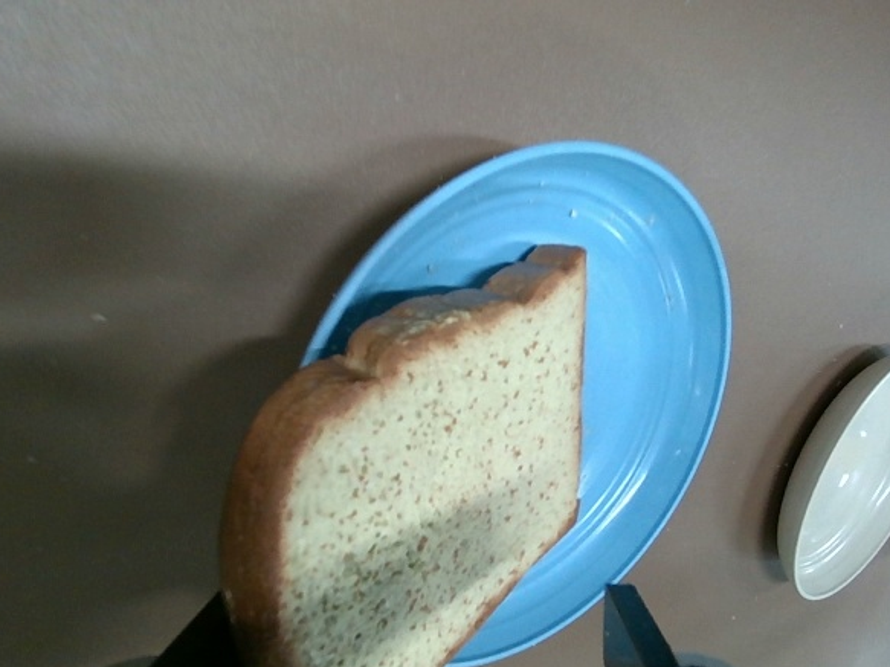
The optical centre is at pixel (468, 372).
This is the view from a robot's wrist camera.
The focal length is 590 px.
What is the position of the slice expressed in the camera frame? Axes: x right, y down, z forward. Answer in cm.
[-1.3, 2.9, 14.8]
